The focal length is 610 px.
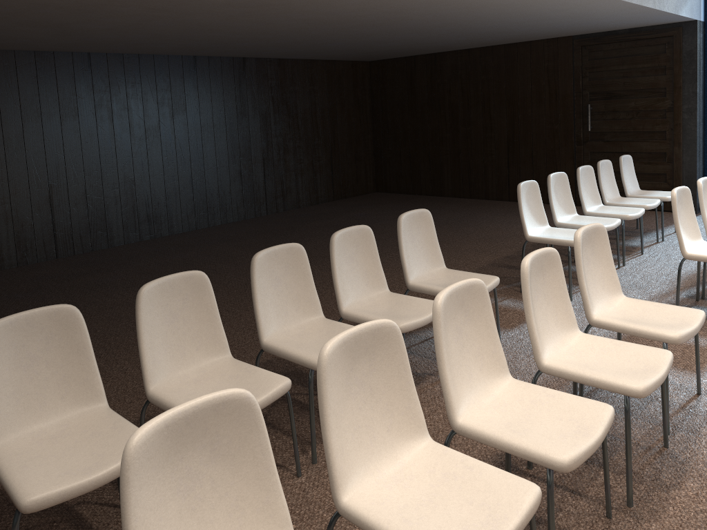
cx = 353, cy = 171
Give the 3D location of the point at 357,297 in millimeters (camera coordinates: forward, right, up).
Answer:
(3516, 26, -734)

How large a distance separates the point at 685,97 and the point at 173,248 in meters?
6.74

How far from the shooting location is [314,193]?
33.8 feet

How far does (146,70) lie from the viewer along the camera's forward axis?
8015 millimetres

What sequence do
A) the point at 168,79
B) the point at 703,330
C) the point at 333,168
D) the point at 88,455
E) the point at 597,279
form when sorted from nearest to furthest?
the point at 88,455, the point at 597,279, the point at 703,330, the point at 168,79, the point at 333,168

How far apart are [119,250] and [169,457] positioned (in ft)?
21.6

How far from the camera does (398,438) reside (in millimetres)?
1970

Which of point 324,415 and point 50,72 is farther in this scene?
point 50,72

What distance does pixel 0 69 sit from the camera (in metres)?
6.75

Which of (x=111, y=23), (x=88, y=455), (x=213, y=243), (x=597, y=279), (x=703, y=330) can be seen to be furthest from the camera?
(x=213, y=243)

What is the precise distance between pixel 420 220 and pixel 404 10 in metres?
2.34

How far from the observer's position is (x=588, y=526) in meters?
2.24

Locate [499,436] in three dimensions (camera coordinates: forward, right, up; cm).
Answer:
(202, 49, -89)

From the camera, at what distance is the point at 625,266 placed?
18.4ft

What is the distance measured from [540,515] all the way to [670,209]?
6720 mm

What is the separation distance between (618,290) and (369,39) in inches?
203

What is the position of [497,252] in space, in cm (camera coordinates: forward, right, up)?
(640, 152, -85)

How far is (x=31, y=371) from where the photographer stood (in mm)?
2276

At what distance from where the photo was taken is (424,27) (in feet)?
22.4

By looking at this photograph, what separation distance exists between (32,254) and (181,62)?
10.3ft

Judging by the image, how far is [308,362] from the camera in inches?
108

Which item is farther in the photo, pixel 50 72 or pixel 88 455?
pixel 50 72
